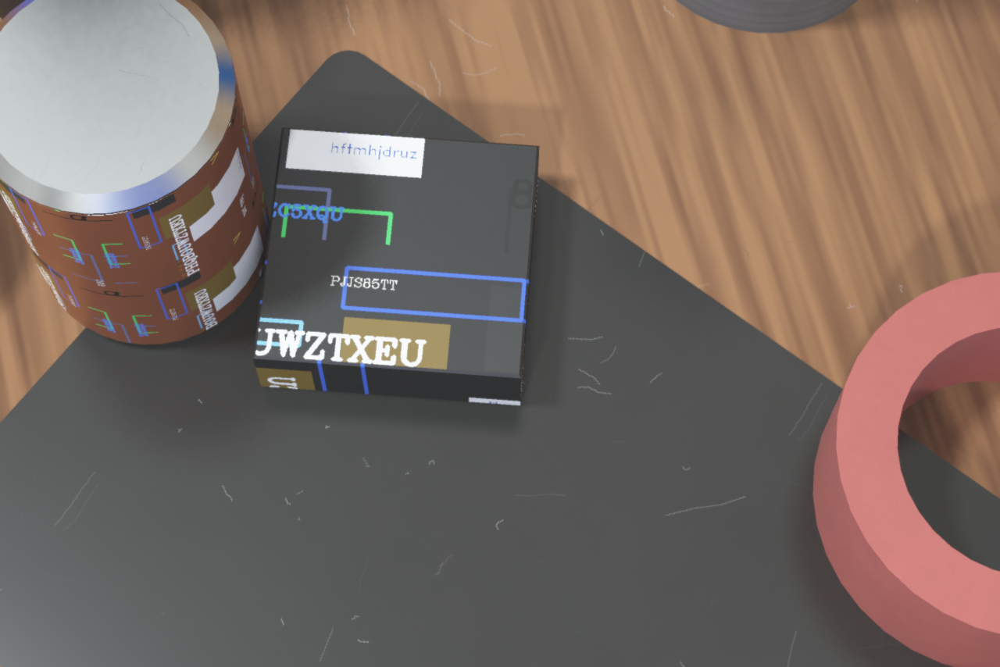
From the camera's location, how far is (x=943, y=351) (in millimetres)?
634

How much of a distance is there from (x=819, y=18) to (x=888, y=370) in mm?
148

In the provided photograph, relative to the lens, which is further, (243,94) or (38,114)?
(243,94)

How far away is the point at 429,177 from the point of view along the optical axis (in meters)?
0.675

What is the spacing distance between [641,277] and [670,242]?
16mm

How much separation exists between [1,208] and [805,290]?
0.859 feet

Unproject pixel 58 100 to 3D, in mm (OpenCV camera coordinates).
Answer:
(-121, -64, 592)

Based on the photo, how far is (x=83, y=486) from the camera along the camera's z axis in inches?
26.28

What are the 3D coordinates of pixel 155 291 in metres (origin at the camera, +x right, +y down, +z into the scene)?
(-0.102, -0.012, 0.640)

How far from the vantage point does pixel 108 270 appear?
622mm

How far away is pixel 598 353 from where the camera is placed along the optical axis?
68.4 centimetres

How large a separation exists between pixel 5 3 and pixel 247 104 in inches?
3.33

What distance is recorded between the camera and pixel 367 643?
0.650 m

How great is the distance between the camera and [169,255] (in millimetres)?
620

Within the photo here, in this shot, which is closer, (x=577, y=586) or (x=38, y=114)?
(x=38, y=114)

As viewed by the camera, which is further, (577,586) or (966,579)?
(577,586)

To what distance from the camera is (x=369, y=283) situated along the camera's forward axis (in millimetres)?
663
